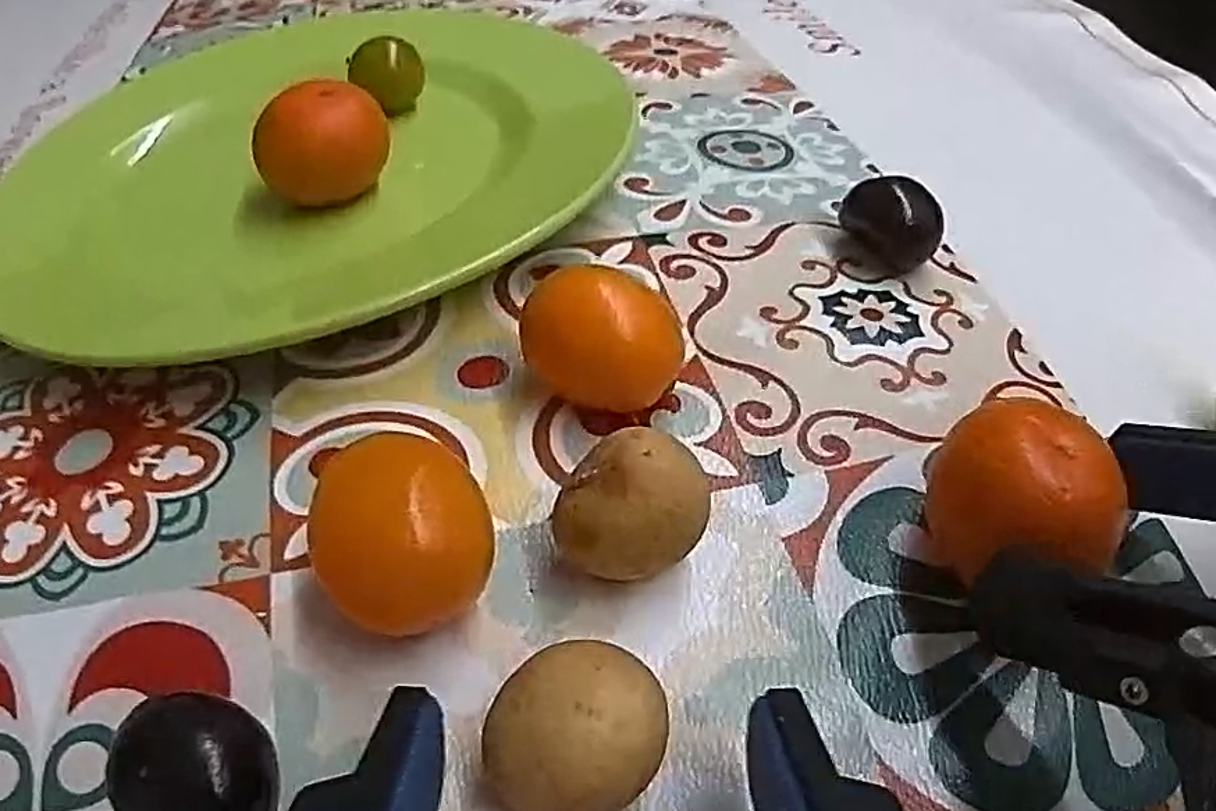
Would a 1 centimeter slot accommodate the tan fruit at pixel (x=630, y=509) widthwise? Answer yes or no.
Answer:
no
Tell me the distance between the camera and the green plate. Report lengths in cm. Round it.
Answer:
It's roughly 23 centimeters from the lens.
